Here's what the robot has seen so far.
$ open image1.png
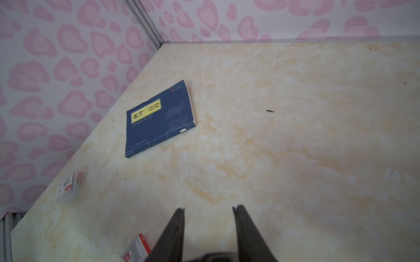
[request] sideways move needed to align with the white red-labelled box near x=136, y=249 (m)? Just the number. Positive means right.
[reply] -0.113
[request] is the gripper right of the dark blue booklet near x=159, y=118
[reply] Yes.
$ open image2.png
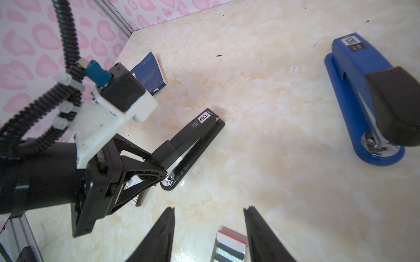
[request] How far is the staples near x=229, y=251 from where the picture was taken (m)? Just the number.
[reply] 0.180
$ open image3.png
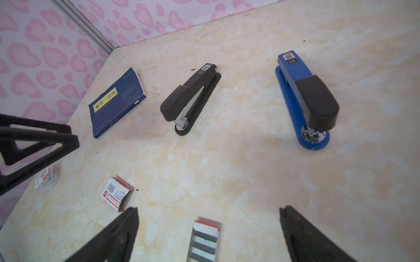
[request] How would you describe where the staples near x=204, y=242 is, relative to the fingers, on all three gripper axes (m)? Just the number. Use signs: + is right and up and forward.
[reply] [-0.005, -0.137, 0.057]
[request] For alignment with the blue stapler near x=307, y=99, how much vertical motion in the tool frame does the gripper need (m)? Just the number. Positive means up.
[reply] 0.042
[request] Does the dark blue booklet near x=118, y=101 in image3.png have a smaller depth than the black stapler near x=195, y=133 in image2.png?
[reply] No.
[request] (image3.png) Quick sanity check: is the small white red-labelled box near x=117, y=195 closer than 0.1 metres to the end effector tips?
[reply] No.
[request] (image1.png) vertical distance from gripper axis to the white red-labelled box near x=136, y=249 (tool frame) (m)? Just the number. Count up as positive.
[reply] -0.173
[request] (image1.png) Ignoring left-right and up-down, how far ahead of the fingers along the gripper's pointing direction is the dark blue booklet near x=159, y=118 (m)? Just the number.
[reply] 0.272
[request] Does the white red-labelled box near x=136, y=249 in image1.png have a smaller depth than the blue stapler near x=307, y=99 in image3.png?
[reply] No.
